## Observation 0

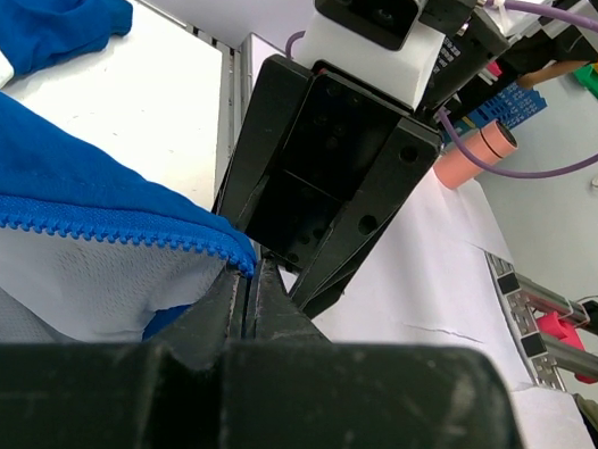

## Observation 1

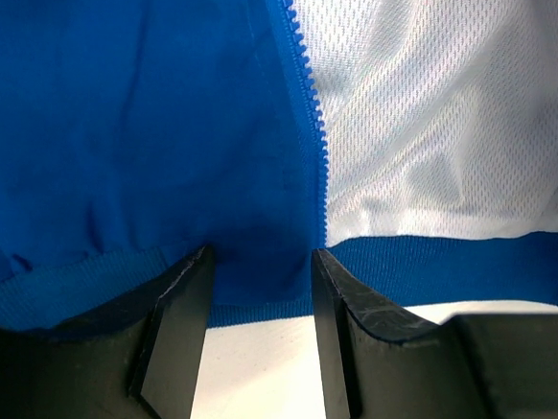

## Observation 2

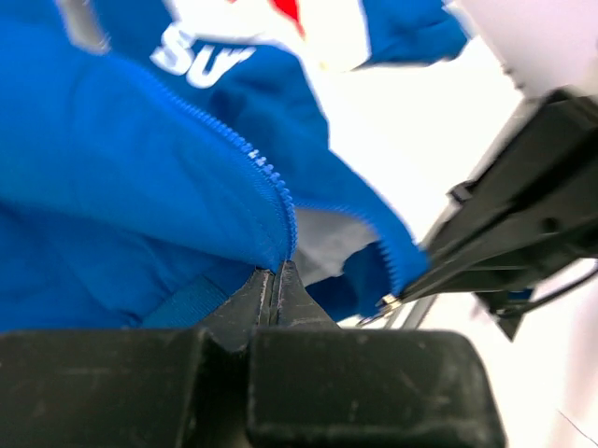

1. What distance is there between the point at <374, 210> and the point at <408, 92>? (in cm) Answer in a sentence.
The distance is about 30.1 centimeters.
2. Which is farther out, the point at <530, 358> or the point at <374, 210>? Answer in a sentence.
My answer is the point at <530, 358>.
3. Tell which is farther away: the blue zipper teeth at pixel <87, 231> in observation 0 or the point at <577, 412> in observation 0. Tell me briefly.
The point at <577, 412> in observation 0, by depth.
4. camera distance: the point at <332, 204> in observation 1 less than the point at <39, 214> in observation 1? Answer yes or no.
No
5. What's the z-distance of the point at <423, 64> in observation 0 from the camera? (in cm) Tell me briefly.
17.8 centimeters, roughly.
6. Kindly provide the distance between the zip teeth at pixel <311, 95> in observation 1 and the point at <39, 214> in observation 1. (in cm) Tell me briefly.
Roughly 10.3 centimeters.
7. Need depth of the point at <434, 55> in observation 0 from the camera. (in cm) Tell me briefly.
Close to 18.3 centimeters.
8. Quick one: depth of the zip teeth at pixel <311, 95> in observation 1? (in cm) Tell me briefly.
Looks like 13.3 centimeters.
